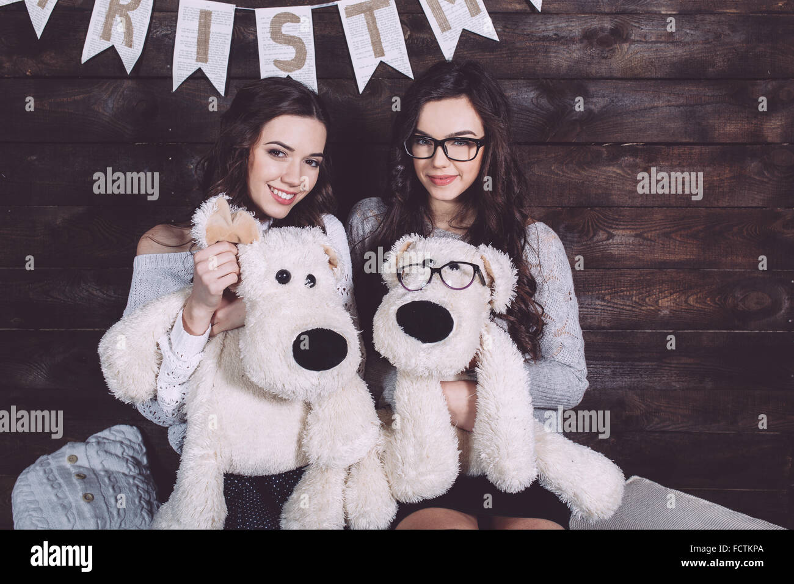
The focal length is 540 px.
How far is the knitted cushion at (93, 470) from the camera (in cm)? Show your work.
Endpoints: (12, 492), (156, 492)
Real span ~ 30.9 cm
Span in the image = 156 - 12 = 144 px
Distance = focal length * real span / span in the image = 540 * 30.9 / 144 = 115.9 cm
